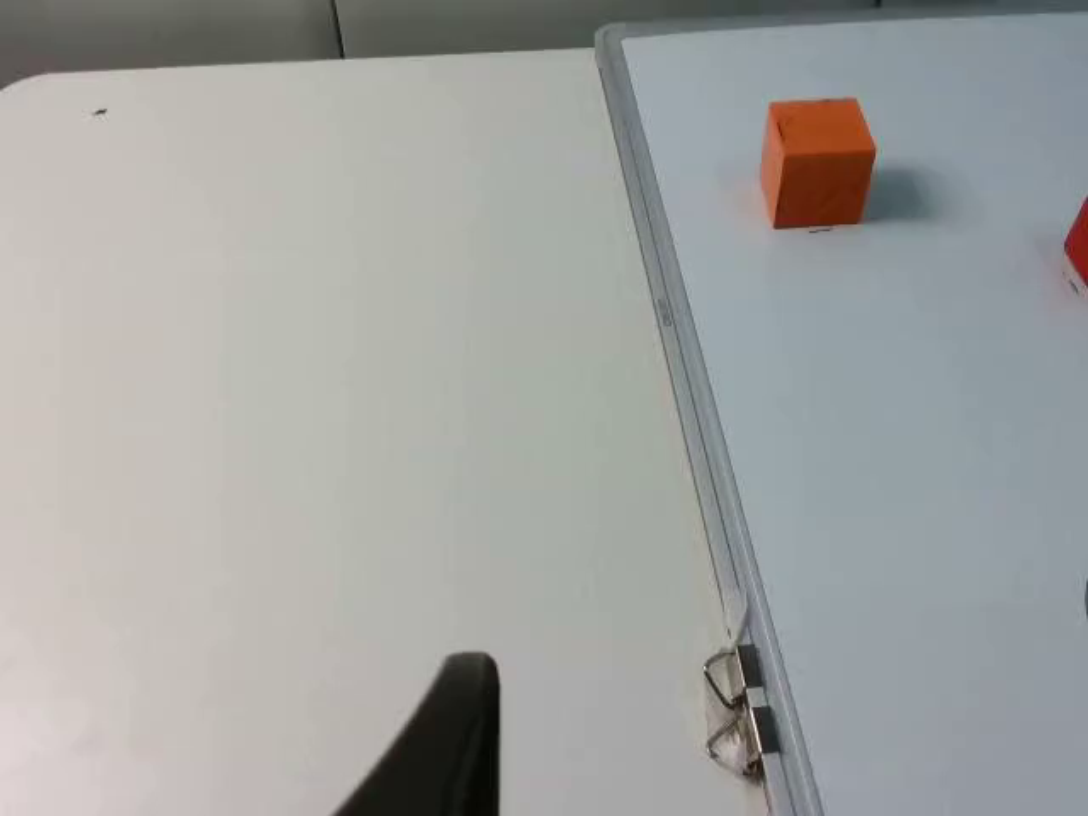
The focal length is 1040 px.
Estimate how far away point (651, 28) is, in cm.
74.4
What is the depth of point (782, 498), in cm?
47.6
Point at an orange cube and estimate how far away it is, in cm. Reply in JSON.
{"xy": [818, 143], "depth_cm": 55.9}
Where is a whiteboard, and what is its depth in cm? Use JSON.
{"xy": [896, 357], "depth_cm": 53.2}
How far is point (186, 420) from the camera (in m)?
0.514
